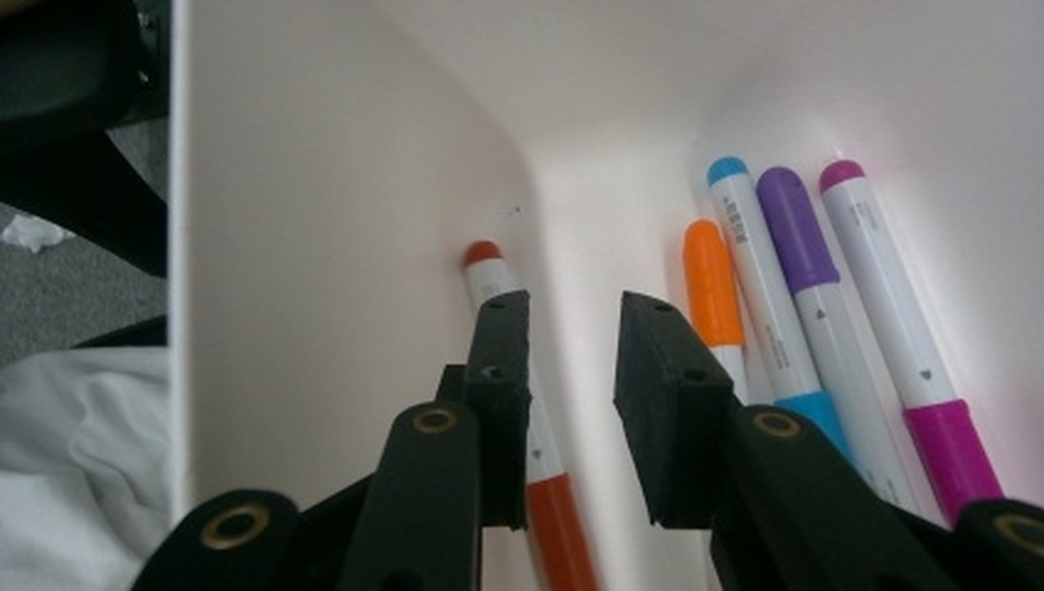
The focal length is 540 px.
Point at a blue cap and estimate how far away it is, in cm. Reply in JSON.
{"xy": [727, 166], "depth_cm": 19.8}
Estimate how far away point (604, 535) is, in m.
0.183
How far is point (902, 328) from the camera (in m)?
0.174
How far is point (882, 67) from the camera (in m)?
0.174
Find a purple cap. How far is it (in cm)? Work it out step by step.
Location: (799, 240)
Edge pixels: (770, 171), (815, 283)
Size in the image = √((815 - 770)² + (283 - 171)²) = 121 px
Physical size ≈ 4.4 cm
Distance from the camera = focal length × physical size / size in the image = 540 × 4.4 / 121 = 19.6 cm
